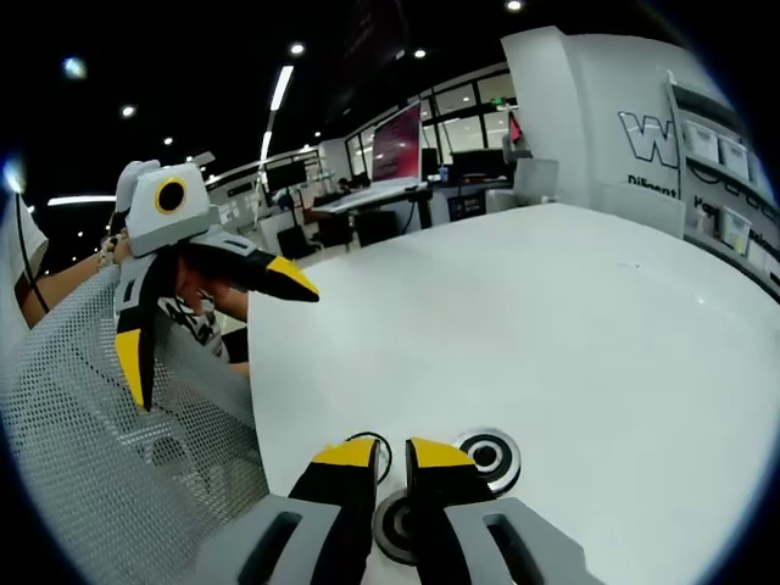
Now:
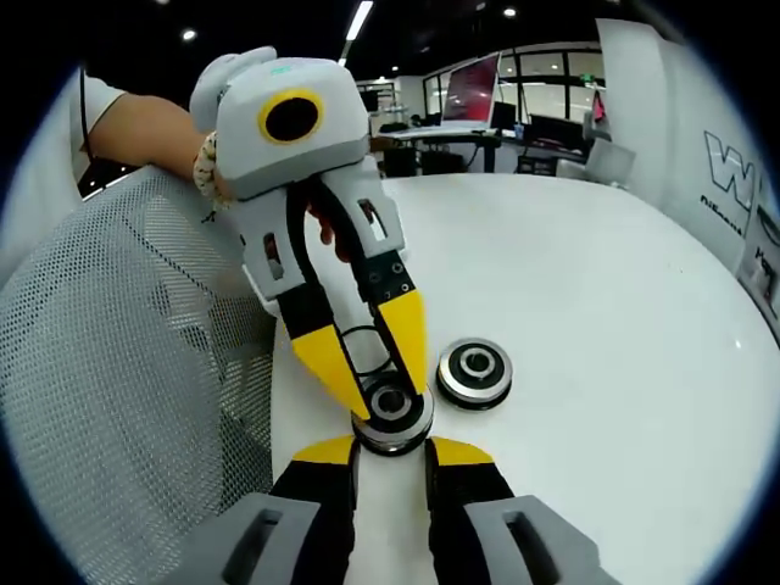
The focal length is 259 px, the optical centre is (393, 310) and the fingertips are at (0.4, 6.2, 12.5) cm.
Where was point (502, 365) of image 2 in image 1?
[509, 452]
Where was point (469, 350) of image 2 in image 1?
[475, 444]
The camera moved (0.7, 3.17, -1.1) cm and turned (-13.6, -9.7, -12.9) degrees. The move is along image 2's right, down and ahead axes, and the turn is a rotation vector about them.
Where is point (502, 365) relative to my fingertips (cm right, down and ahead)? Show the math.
Same point in image 1: (509, 452)
Lens distortion: too large to triangulate
Depth by eye ~ 13.3 cm
Right of the camera ~ 6.1 cm
Down from the camera ~ 3.0 cm
From the fingertips = (right, down, depth) - fingertips = (6.1, 3.0, 13.3) - (0.4, 6.2, 12.5) = (5.7, -3.2, 0.8) cm
Is that point where the fingertips would close? no
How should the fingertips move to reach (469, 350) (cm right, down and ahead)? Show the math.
Same point in image 1: (475, 444)
Lens distortion: too large to triangulate
Depth by eye ~ 14.0 cm
Right of the camera ~ 4.3 cm
Down from the camera ~ 2.2 cm
From the fingertips = (right, down, depth) - fingertips = (4.3, 2.2, 14.0) - (0.4, 6.2, 12.5) = (3.9, -4.0, 1.5) cm
Is that point where the fingertips would close? no
